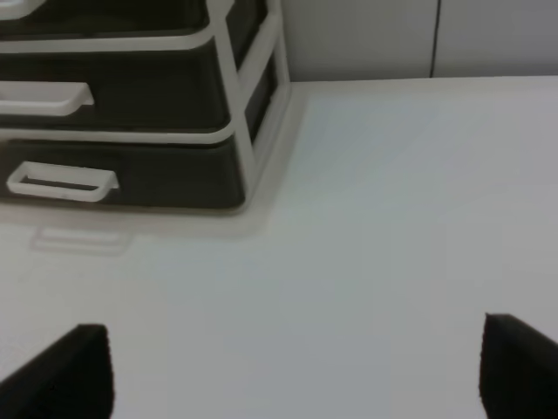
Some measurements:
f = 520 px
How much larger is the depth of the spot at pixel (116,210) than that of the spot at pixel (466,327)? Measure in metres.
around 0.15 meters

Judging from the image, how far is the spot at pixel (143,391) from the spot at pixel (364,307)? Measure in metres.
around 0.19 meters

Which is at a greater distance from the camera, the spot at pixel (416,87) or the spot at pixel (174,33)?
the spot at pixel (416,87)

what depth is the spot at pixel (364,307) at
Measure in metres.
around 0.44 meters

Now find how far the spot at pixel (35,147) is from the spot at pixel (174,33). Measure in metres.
around 0.20 meters

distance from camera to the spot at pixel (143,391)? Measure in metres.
around 0.41 meters

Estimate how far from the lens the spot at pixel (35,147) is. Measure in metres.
around 0.52 meters

